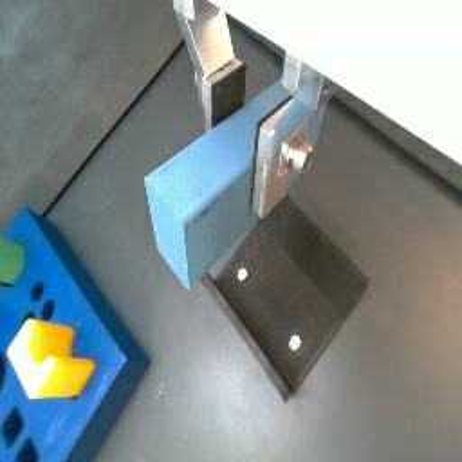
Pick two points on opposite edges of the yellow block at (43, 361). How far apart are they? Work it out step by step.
Physical size ≈ 5.1 cm
Opposite edges: (19, 374), (70, 348)
Size in the image = √((70 − 19)² + (374 − 348)²) = 57 px
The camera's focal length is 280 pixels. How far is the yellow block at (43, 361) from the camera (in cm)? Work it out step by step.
Depth = focal length × physical size / size in the image = 280 × 5.1 / 57 = 25.1 cm
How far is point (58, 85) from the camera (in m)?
0.392
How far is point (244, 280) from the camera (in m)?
0.308
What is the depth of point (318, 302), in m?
0.283
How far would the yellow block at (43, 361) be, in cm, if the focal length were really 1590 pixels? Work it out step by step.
Depth = focal length × physical size / size in the image = 1590 × 5.1 / 57 = 142.3 cm
